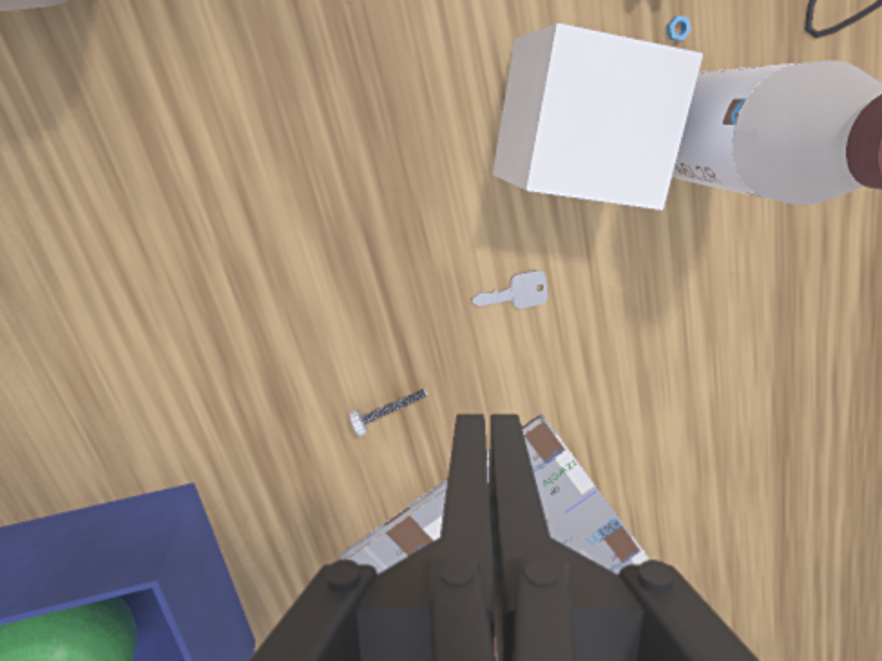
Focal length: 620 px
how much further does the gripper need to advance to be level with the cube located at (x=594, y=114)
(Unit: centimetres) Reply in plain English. The remaining forward travel before the fingers are even with the cube located at (x=594, y=114) is 15.4 cm.
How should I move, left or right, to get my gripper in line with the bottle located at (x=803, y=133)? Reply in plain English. In this image, the bottle located at (x=803, y=133) sits on the gripper's right.
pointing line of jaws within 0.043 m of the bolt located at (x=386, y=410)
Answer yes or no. No
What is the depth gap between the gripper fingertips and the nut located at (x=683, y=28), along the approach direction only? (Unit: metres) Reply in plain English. The forward offset of the nut located at (x=683, y=28) from the gripper's fingertips along the tool axis is 0.226 m.
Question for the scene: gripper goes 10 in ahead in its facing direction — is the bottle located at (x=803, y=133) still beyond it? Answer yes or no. No
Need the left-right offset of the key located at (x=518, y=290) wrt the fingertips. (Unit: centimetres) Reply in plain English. To line the gripper up with the key located at (x=518, y=290), it needs to move 2.4 cm right.
